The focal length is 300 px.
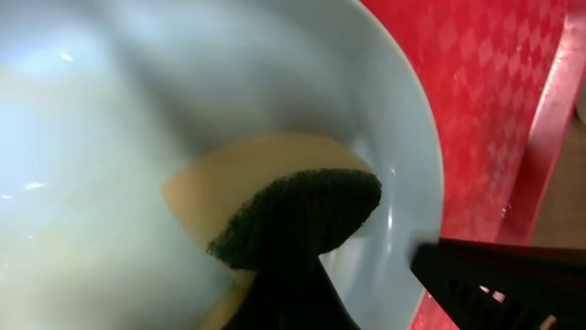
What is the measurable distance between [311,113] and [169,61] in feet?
0.147

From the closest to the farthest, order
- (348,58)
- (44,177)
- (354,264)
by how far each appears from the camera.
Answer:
(44,177) < (348,58) < (354,264)

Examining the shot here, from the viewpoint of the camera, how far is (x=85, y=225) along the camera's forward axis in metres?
0.073

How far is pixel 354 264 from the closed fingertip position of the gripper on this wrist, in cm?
4.0

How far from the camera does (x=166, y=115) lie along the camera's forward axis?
77 mm

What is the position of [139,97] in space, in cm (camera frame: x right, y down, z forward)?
(-3.8, -1.7, 7.2)

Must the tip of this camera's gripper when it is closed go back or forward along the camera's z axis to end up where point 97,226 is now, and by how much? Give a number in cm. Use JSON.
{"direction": "back", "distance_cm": 2.1}

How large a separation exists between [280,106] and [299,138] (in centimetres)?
1.2

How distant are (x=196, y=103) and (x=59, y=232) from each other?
0.148 feet

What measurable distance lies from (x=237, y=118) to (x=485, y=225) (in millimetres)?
196

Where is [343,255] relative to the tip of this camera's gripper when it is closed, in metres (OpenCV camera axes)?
(0.022, 0.003, 0.028)

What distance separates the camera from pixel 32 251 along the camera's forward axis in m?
0.067

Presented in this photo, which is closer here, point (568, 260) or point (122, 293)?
point (122, 293)

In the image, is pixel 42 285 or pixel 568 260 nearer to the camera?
pixel 42 285

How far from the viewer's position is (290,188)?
0.074 meters

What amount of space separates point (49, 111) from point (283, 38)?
59 millimetres

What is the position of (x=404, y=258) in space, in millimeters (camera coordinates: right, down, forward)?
(47, 39, 126)

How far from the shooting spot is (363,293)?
126 millimetres

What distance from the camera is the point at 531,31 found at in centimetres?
16.9

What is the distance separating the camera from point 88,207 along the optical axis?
0.236 ft

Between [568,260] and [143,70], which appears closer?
[143,70]

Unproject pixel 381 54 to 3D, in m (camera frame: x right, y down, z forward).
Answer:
(0.029, -0.037, 0.098)

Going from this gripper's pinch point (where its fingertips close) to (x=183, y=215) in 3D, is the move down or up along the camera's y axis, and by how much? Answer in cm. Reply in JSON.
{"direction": "up", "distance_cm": 2.0}

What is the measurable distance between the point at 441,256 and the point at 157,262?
104 millimetres

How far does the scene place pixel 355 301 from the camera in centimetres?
12.6

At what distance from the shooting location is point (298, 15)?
0.275 feet

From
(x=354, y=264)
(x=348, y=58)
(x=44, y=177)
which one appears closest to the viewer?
(x=44, y=177)
